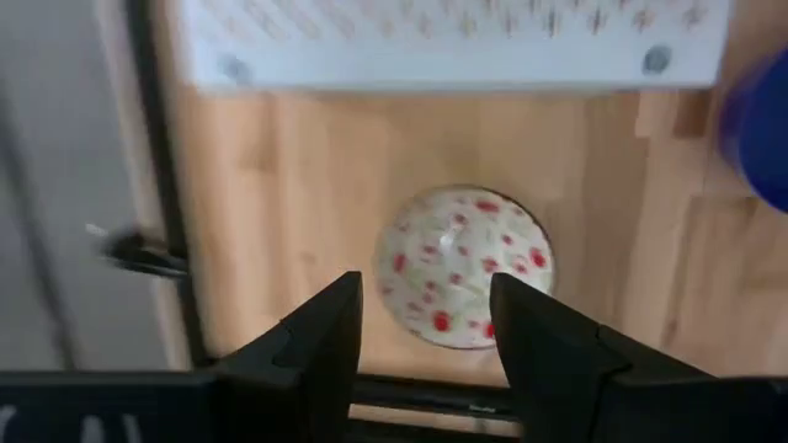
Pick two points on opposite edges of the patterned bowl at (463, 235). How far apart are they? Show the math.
Physical size ≈ 12.7 cm
Opposite edges: (399, 320), (522, 208)
Size in the image = √((522 - 399)² + (320 - 208)²) = 166 px
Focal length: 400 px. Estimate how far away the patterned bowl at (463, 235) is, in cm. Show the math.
Distance = focal length × physical size / size in the image = 400 × 12.7 / 166 = 30.6 cm
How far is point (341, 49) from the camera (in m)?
0.17
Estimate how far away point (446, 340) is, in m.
0.30
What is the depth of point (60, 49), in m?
1.14
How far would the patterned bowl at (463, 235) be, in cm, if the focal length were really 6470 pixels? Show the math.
Distance = focal length × physical size / size in the image = 6470 × 12.7 / 166 = 495.0 cm
